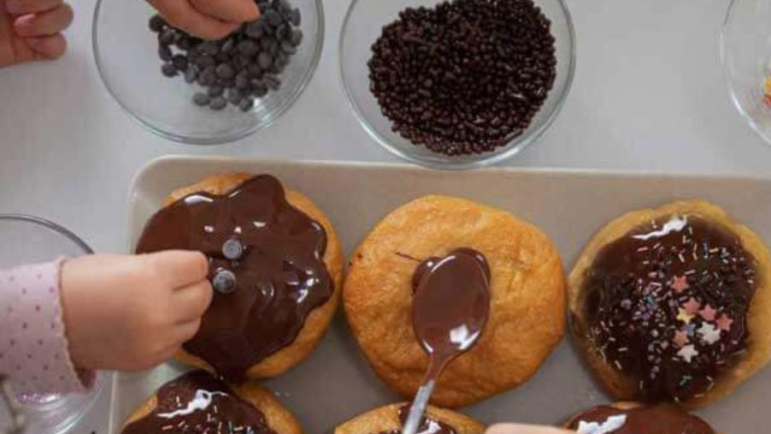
[request] How far is the glass bowl of chocolate chip near (456, 53) from where the picture was taken? Answer in mm.
[reply] 693 millimetres.
[request] Give me the range from the camera to the white rectangular tray near (556, 382). Answer in mm.
[reply] 712 millimetres.
[request] Give the depth of the spot at (444, 116) relative to the camera. Answer in mm.
[reply] 697 millimetres.
[request] In this image, is the spot at (79, 166) over 2000 millimetres away from the camera? Return a boolean.
[reply] False
[request] Is the spot at (531, 296) out past 300 millimetres from the camera? Return a boolean.
[reply] True
[request] How far does the spot at (305, 391) lie from the point of view of this shot? Answer in mm.
[reply] 715 millimetres.
